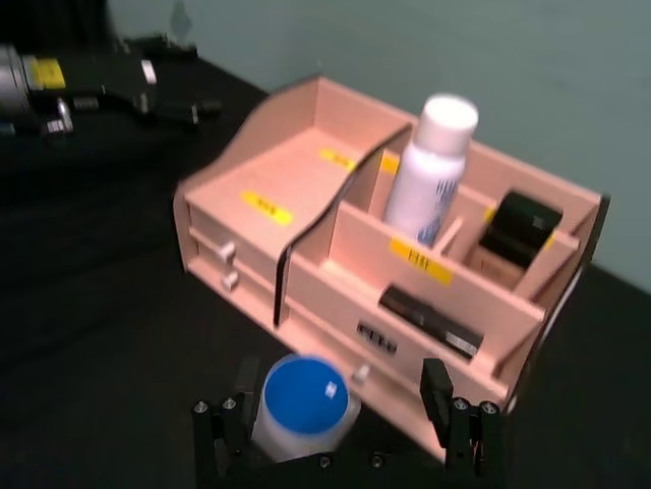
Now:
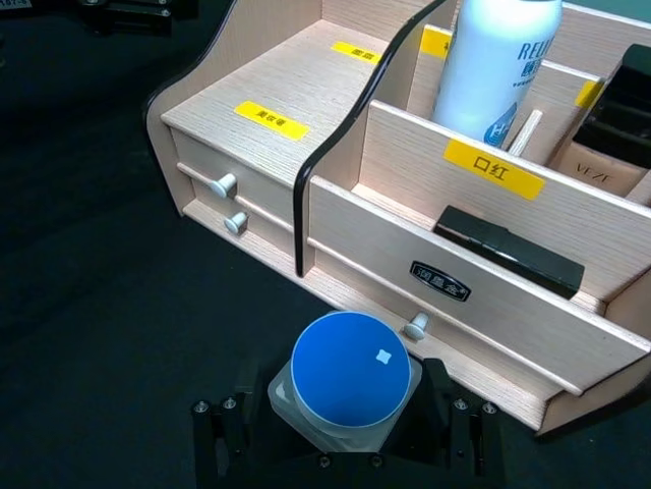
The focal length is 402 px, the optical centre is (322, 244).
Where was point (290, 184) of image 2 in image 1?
[275, 258]
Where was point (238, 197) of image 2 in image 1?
[235, 262]
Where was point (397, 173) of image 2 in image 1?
[356, 256]
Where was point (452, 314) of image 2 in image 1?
[385, 366]
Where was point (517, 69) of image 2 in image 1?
[436, 198]
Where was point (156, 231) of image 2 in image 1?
[164, 282]
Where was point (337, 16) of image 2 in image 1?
[324, 127]
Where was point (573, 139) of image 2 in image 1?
[479, 243]
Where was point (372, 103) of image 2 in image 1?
[341, 204]
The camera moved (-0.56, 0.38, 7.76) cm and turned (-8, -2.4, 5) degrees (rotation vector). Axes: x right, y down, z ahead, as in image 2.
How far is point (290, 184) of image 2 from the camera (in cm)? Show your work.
Match in image 1: (275, 258)
Lens distortion: small
With the camera's turn undone = (275, 258) rotated by (8, 2.4, -5) degrees = (291, 205)
Shift in y = 205 - 184 = 21 px
Pixels from centre = 205 - 244 = -39 px
Depth = (focal length × move down - pixels from centre × move ahead) / shift = (402 × 0.38 - (-39) × 7.76) / 21 = (152.76 - (-302.64)) / 21 = 455.4 / 21 = 21.7 cm
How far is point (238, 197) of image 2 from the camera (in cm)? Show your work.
Match in image 1: (235, 262)
Lens distortion: small
With the camera's turn undone = (235, 262) rotated by (8, 2.4, -5) degrees = (252, 213)
Shift in y = 213 - 197 = 16 px
Pixels from centre = 213 - 244 = -31 px
Depth = (focal length × move down - pixels from centre × move ahead) / shift = (402 × 0.38 - (-31) × 7.76) / 16 = (152.76 - (-240.56)) / 16 = 393.32 / 16 = 24.6 cm
